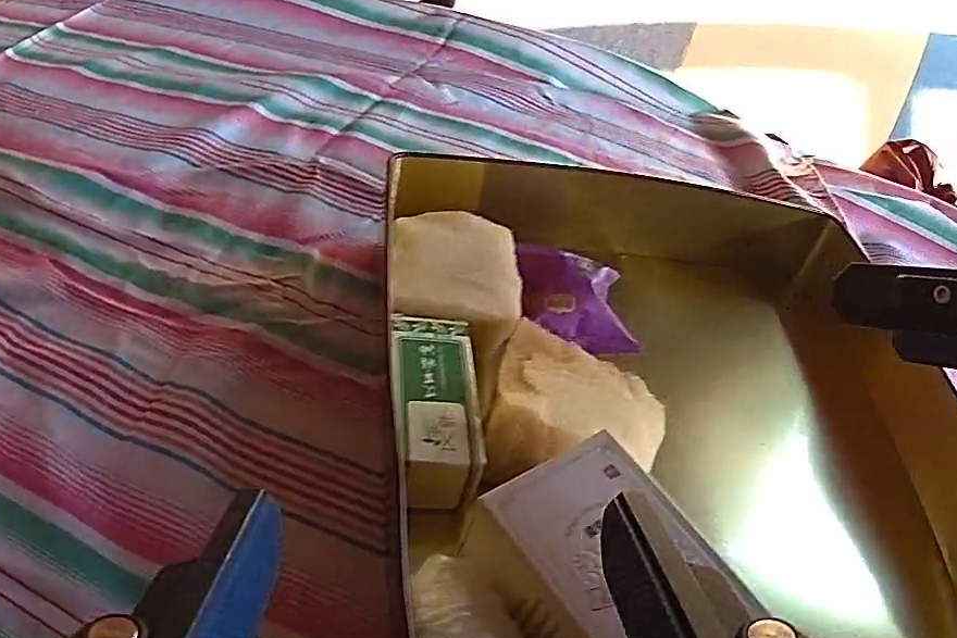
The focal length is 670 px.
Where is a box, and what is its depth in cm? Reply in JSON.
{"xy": [439, 440], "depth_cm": 22.1}
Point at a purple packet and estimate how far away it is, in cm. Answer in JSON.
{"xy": [566, 288], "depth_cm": 29.4}
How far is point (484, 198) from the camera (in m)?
0.337
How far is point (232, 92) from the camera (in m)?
0.432
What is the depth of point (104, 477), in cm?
22.1
